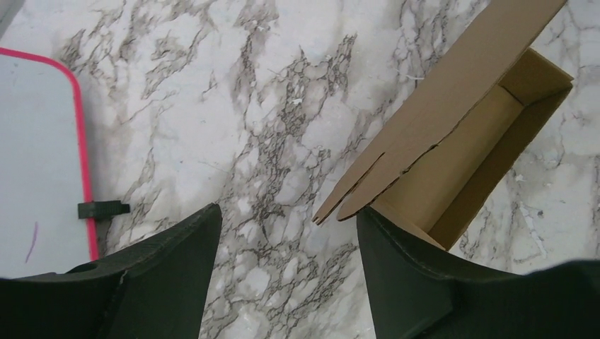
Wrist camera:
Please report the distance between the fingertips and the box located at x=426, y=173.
7.3 in
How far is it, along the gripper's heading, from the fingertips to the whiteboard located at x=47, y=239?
1.2 in
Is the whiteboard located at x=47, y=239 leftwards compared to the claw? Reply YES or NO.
YES
